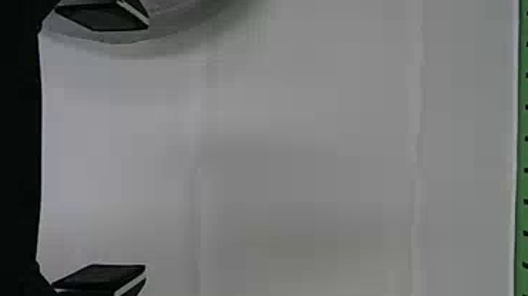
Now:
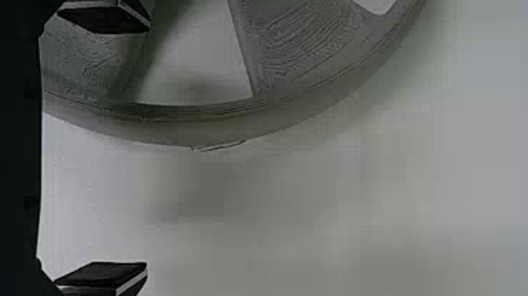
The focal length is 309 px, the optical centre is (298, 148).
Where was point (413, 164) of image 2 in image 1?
[243, 69]
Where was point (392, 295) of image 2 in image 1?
[225, 139]
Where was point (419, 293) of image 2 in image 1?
[240, 139]
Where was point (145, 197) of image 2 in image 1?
[68, 73]
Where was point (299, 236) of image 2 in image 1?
[171, 104]
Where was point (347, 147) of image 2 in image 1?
[203, 55]
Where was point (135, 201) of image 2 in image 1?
[61, 75]
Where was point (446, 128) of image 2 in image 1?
[264, 50]
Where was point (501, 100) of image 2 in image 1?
[299, 37]
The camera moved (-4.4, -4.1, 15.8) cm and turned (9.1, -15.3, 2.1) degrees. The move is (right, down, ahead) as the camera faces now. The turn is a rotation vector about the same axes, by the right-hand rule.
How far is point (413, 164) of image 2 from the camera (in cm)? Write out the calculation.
Match in image 1: (243, 69)
Lens distortion: small
With the camera's turn undone = (243, 69) rotated by (-9.1, 15.3, -2.1) degrees = (325, 121)
Shift in x = 325 - 413 = -88 px
Pixels from centre = 325 - 298 = 27 px
Depth = (focal length * move right - pixels from centre * move ahead) / shift = (309 * (-4.4) - 27 * 15.8) / (-88) = (-1359.6 - 426.6) / (-88) = -1786.2 / (-88) = 20.3 cm
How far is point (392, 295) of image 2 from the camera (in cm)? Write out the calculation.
Match in image 1: (225, 139)
Lens distortion: small
With the camera's turn undone = (225, 139) rotated by (-9.1, 15.3, -2.1) degrees = (309, 189)
Shift in y = 189 - 295 = -106 px
Pixels from centre = 189 - 148 = 41 px
Depth = (focal length * move down - pixels from centre * move ahead) / shift = (309 * (-4.1) - 41 * 15.8) / (-106) = (-1266.9 - 647.8) / (-106) = -1914.7 / (-106) = 18.1 cm
